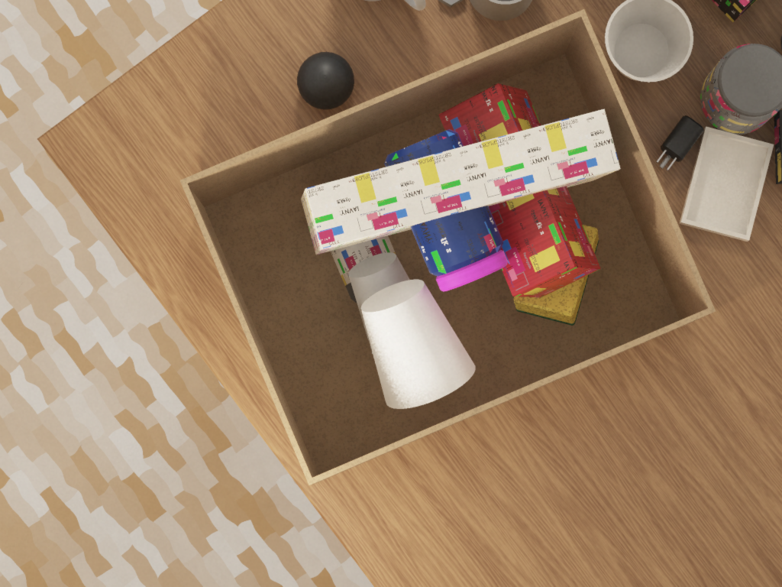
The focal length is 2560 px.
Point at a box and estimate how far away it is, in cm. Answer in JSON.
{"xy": [459, 181], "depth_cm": 230.2}
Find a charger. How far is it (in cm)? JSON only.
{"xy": [680, 141], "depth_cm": 251.5}
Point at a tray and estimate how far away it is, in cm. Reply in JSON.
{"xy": [726, 183], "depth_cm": 253.9}
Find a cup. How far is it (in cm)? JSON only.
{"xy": [414, 345], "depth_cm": 233.6}
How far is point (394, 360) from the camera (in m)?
2.344
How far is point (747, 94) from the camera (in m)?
2.419
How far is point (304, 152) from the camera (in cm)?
244.8
